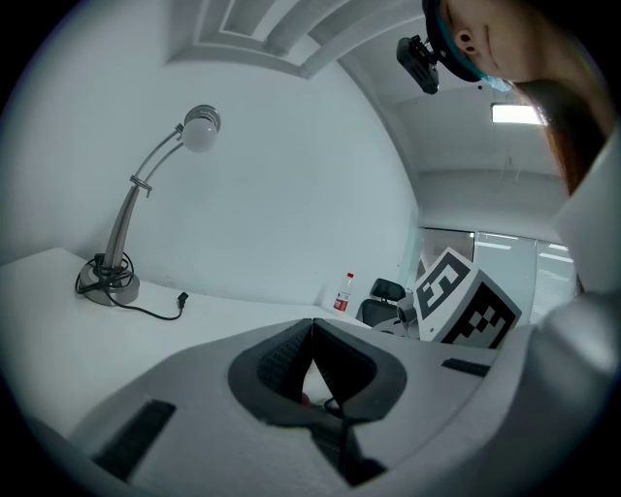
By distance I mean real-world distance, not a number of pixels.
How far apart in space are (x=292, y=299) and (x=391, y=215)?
1190mm

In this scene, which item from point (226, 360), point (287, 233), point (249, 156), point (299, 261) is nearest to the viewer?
point (226, 360)

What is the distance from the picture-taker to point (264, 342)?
0.068 meters

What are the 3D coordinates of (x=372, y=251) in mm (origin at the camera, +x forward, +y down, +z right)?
(1099, 32, 476)

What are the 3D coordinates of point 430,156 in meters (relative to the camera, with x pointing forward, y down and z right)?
(1.918, -1.612, 2.103)

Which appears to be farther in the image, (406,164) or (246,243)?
(406,164)

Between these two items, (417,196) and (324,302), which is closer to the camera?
(324,302)

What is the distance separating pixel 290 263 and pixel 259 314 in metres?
0.256

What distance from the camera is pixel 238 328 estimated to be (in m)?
0.320

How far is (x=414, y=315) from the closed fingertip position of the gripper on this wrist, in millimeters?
99

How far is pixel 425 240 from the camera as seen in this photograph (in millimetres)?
2453

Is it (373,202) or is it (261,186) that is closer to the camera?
(261,186)

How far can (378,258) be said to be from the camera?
3.960 ft

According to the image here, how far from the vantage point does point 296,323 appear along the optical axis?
0.095 metres

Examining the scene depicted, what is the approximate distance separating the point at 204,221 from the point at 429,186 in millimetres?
3242

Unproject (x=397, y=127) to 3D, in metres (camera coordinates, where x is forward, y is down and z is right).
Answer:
(1.574, -1.729, 1.235)

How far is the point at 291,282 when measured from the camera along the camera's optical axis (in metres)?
0.649

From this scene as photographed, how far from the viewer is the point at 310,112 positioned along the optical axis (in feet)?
1.879

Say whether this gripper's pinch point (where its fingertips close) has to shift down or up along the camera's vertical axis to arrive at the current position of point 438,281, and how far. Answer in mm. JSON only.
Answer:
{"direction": "up", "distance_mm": 23}

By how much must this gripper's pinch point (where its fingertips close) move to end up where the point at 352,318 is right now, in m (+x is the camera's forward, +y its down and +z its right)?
(0.631, 0.337, 0.219)

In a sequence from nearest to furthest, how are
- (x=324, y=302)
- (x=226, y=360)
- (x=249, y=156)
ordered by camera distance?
1. (x=226, y=360)
2. (x=249, y=156)
3. (x=324, y=302)

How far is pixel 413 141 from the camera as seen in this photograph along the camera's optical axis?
1.827 meters

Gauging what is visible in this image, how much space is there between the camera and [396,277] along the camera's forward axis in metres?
1.626

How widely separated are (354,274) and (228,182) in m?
0.889

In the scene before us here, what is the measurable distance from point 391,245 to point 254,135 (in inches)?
56.08

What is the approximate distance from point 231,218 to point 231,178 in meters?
0.138

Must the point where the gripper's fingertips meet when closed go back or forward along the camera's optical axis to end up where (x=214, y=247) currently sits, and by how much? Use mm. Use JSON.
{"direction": "forward", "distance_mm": 322}
